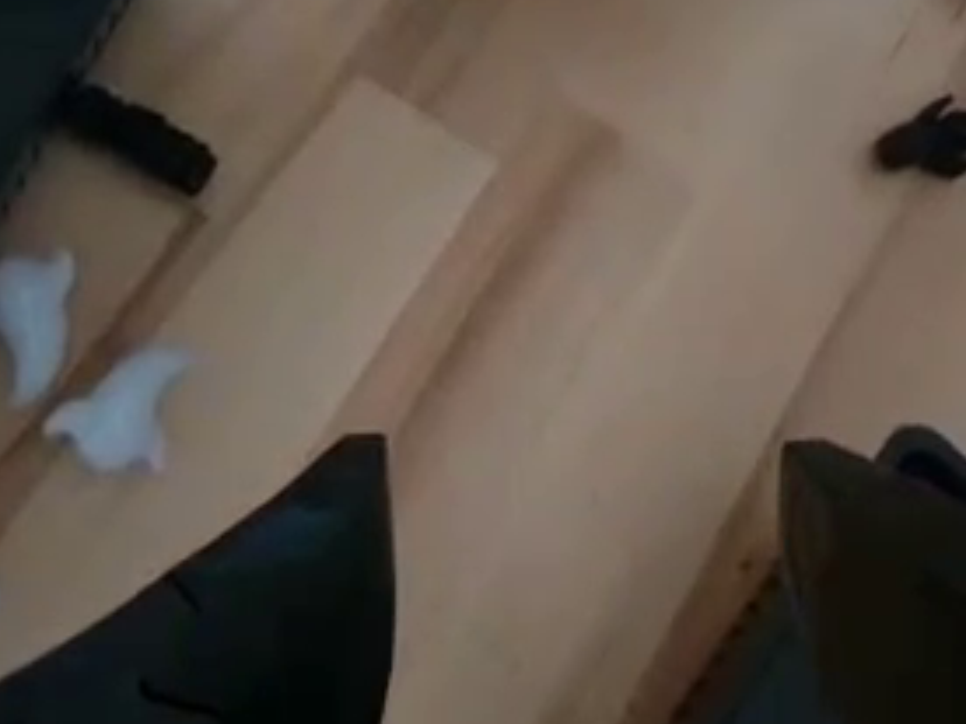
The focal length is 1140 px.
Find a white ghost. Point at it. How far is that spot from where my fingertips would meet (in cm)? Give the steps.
Where the fingertips would meet: pixel (616, 502), depth ≈ 11.0 cm
White ghost: pixel (110, 421), depth ≈ 24.7 cm
Forward = object depth - fingertip depth = 24.7 - 11.0 = 13.7 cm
Right of the fingertips ≈ -9.8 cm
Down from the fingertips ≈ 0.7 cm
Straight-line distance = √(forward² + right² + down²) = √(13.7² + (-9.8)² + 0.7²) = 16.9 cm
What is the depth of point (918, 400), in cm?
29.3
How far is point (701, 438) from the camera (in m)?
0.278
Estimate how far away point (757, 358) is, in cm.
28.6
